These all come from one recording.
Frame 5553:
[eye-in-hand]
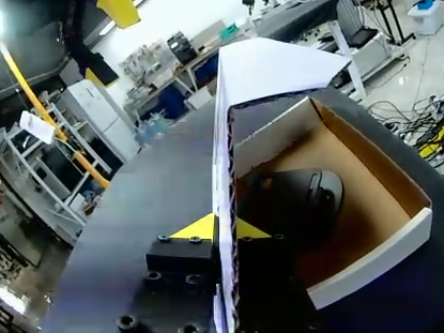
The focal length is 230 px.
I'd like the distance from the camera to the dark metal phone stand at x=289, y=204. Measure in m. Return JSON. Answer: {"estimate_m": 0.18}
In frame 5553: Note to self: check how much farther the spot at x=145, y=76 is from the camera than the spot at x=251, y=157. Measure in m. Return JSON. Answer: {"estimate_m": 4.27}
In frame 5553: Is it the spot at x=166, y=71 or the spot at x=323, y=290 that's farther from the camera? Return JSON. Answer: {"estimate": "spot at x=166, y=71"}
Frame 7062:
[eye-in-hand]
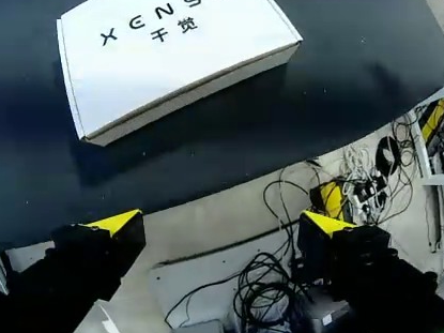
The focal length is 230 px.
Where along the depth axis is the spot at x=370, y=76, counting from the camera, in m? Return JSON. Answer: {"estimate_m": 0.21}
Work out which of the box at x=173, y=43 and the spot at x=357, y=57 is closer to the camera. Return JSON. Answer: {"estimate": "box at x=173, y=43"}
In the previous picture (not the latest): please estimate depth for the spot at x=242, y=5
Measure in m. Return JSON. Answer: {"estimate_m": 3.74}
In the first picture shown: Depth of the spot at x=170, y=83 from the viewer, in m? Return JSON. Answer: {"estimate_m": 4.23}
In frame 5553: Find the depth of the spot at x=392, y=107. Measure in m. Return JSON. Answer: {"estimate_m": 1.11}
